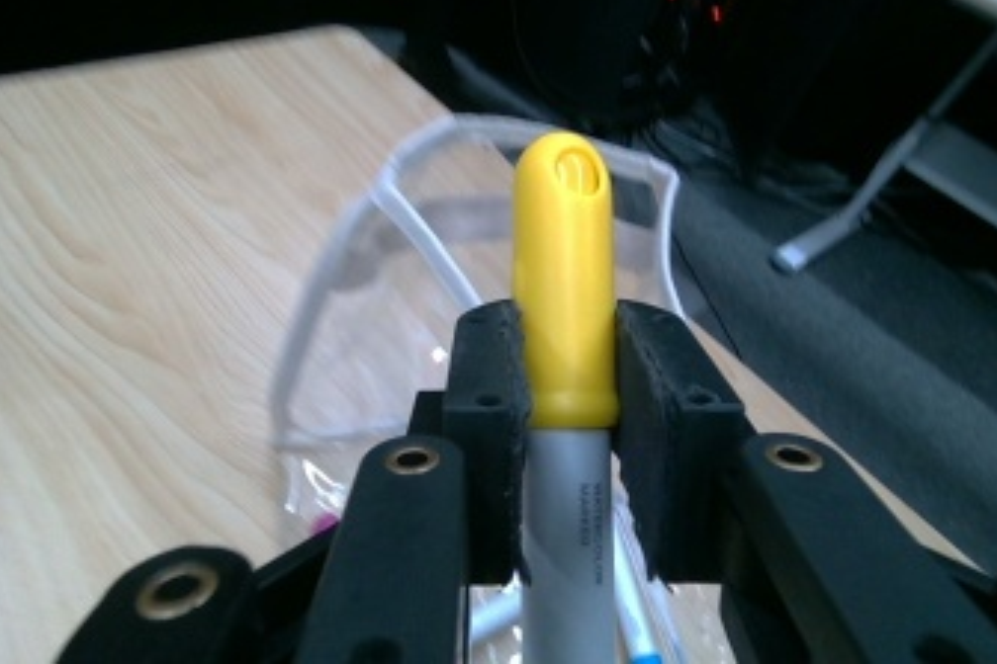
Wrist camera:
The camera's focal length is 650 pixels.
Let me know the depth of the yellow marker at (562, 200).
113mm
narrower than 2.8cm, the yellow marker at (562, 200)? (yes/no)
Yes
